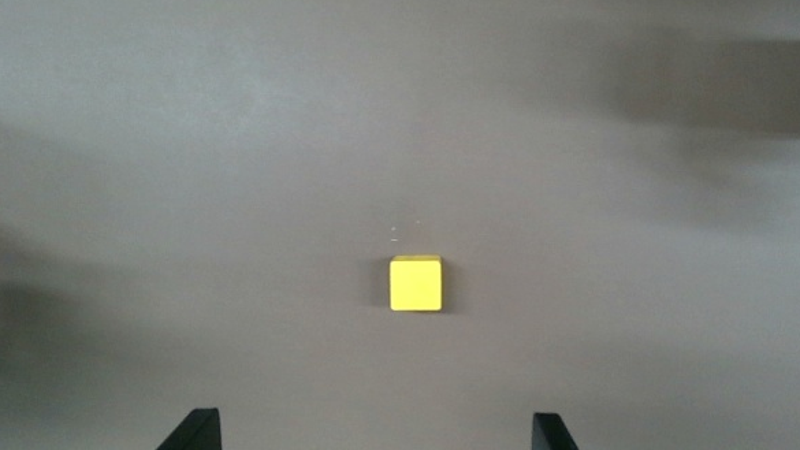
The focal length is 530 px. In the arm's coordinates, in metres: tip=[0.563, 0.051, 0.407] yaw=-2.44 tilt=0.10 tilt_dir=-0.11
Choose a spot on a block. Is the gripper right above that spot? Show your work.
Block: pixel (416, 285)
Where the gripper would land: (427, 277)
Offset right in the image ≈ -0.011 m
Offset up in the image ≈ -0.007 m
Image right, in the arm's axes = (cos(yaw), sin(yaw)) = (cos(-2.44), sin(-2.44)) = (-0.764, -0.645)
Image up, in the arm's axes = (-sin(yaw), cos(yaw)) = (0.645, -0.764)
Move = offset right · image right + offset up · image up = -0.011 · (-0.764, -0.645) + (-0.007) · (0.645, -0.764) = (0.004, 0.012) m
New position = tip + move = (0.563, 0.051) + (0.004, 0.012) = (0.567, 0.063) m
Distance to move = √(0.004² + 0.012²) = 0.013 m
Lined up (within 0.02 m)? 0.013 < 0.02, so yes
